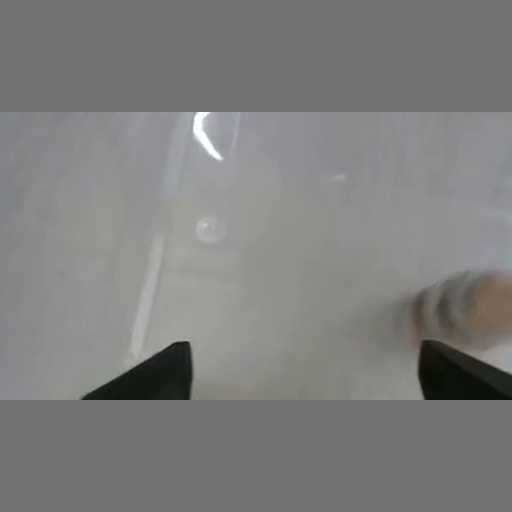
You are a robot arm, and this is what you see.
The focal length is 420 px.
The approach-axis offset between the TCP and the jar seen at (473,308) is 3.4 in.
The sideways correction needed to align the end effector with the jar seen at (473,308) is 3.3 in to the right.
